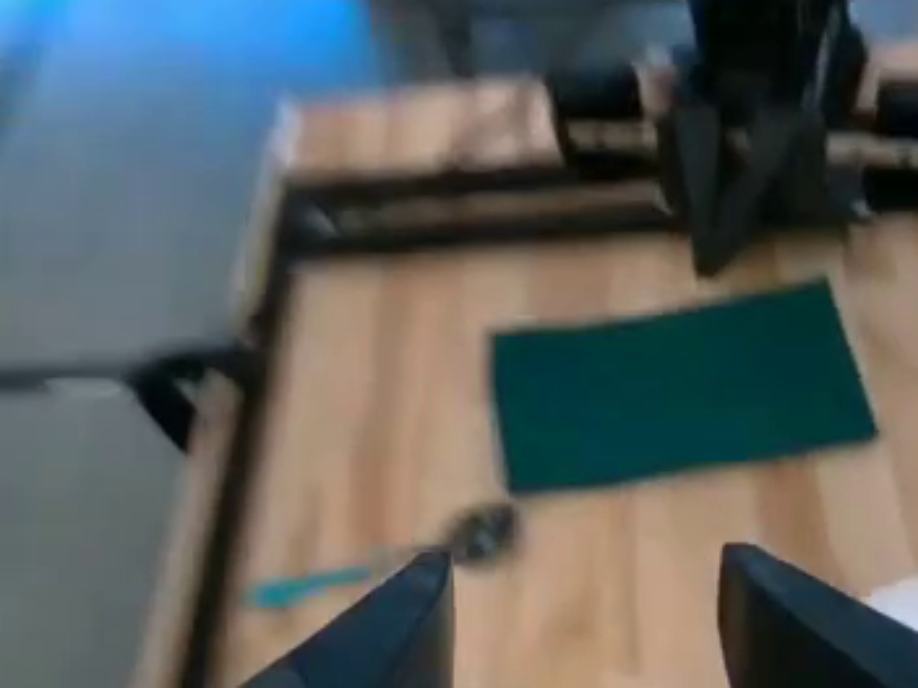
Question: What's the camera's distance to the dark green napkin at column 713, row 387? Answer in a sentence.
Answer: The dark green napkin at column 713, row 387 appears at a camera distance of 539 mm.

Question: What would a ruler say the dark green napkin at column 713, row 387 is, lengthwise? Answer in a sentence.
Answer: Physically, the dark green napkin at column 713, row 387 is about 225 mm in length.

